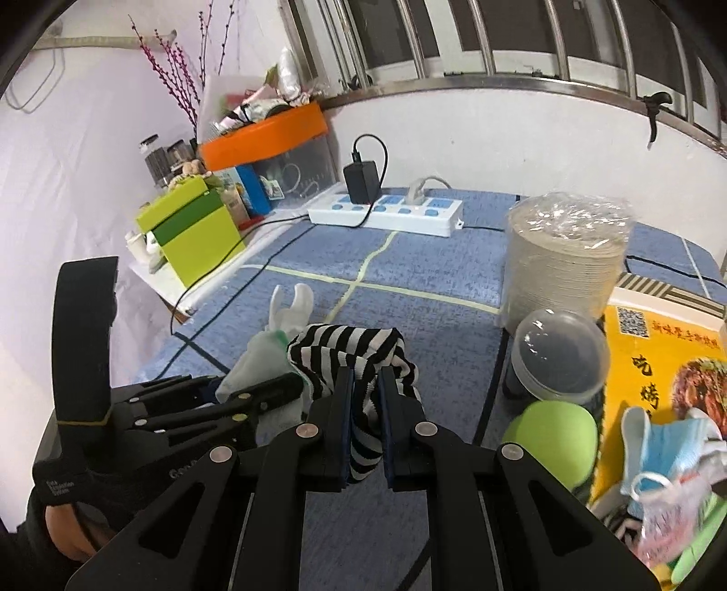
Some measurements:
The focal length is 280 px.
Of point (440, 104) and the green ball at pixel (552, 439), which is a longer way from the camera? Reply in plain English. Point (440, 104) is the farther one.
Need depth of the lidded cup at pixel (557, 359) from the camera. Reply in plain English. Close to 133 millimetres.
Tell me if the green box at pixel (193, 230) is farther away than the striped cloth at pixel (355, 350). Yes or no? yes
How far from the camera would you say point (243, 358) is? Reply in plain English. Roughly 170 millimetres.
